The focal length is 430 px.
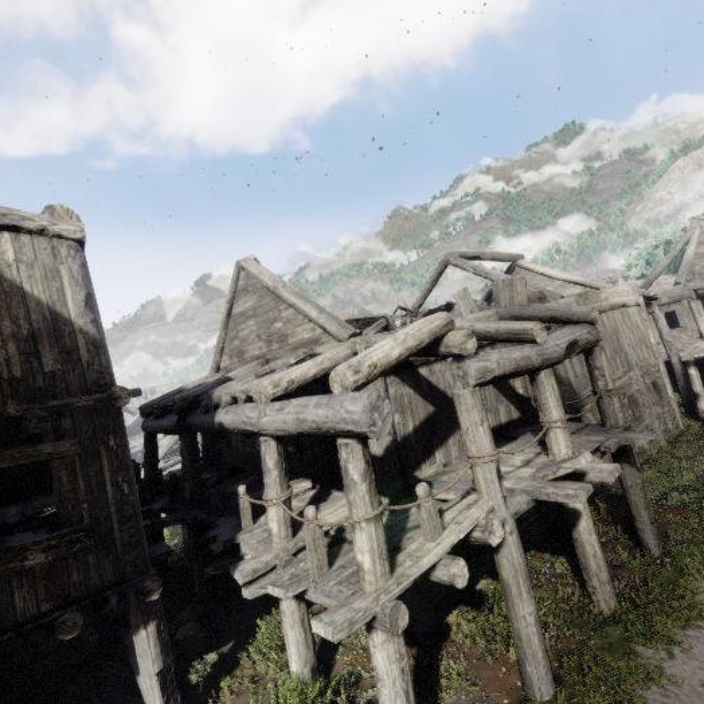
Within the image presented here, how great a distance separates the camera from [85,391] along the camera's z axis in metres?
6.42

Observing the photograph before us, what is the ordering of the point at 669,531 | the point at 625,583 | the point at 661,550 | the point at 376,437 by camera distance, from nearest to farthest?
the point at 376,437
the point at 625,583
the point at 661,550
the point at 669,531

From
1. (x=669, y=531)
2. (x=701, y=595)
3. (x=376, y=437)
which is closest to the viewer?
(x=376, y=437)

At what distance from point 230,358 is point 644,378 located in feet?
49.4

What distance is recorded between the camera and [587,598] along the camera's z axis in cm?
829

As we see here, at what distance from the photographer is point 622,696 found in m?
5.95

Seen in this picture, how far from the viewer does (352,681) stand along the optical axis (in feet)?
24.4

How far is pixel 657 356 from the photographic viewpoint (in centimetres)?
1693

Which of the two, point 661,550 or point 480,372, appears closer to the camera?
point 480,372

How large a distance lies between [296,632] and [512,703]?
3.33 m

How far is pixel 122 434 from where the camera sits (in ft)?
21.9

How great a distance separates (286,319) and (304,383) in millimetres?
3320

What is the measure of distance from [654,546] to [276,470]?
811 cm

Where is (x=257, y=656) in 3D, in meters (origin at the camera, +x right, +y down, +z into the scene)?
(-1.77, 5.70, 8.44)

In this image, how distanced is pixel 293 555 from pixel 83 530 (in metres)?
3.09

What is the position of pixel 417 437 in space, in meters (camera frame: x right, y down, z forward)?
(1.35, 1.74, 8.93)

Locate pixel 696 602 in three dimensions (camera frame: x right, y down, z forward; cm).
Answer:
(579, 418, 737)

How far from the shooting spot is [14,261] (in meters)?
6.06

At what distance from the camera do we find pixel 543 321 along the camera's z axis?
10.3m

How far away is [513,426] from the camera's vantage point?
35.3 ft

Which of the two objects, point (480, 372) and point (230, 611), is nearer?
point (480, 372)

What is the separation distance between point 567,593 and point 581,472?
2.82 meters

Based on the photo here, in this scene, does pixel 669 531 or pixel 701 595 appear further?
pixel 669 531
